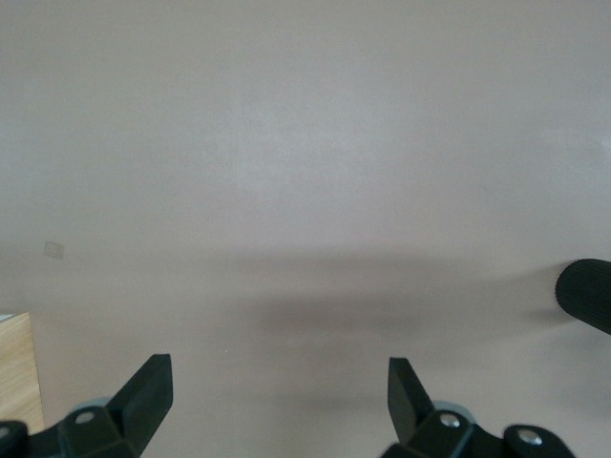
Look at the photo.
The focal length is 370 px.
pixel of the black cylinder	(584, 295)
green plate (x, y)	Green plate not visible
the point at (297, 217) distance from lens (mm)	548
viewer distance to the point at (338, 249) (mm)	553
